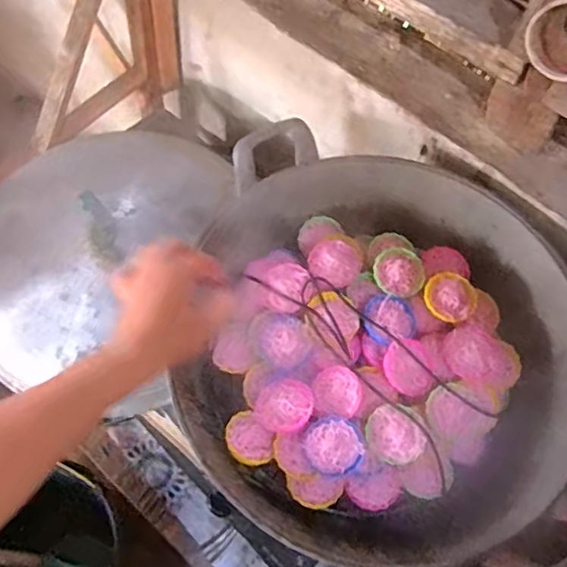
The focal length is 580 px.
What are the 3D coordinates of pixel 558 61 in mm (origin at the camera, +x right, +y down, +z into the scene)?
(297, -241, 628)

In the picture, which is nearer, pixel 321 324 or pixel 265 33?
pixel 321 324

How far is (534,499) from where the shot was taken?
584mm

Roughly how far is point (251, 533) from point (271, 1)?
2.459 feet

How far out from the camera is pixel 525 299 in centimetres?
71.0

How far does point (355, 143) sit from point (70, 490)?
0.90 metres

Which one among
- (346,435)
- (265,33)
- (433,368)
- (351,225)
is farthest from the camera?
(265,33)

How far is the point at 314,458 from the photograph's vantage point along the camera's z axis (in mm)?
599

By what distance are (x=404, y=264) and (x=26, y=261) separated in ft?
1.68

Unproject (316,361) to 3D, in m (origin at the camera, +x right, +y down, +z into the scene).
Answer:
(0.037, 0.088, 0.657)

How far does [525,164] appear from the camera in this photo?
2.428 feet

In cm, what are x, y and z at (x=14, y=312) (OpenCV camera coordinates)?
(-36.7, 4.0, 78.9)

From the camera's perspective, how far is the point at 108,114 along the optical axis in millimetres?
1018

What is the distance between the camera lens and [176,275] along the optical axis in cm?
44.4

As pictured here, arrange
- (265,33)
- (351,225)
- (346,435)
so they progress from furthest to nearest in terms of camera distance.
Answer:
(265,33)
(351,225)
(346,435)

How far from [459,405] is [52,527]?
0.93m

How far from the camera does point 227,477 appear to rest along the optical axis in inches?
23.99

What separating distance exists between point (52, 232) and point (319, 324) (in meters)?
0.40

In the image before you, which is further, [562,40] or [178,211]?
[178,211]

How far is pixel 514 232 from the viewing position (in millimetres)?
708

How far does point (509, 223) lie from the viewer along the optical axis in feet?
2.33

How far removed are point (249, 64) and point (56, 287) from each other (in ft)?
1.53

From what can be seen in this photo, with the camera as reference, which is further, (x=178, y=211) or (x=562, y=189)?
(x=178, y=211)
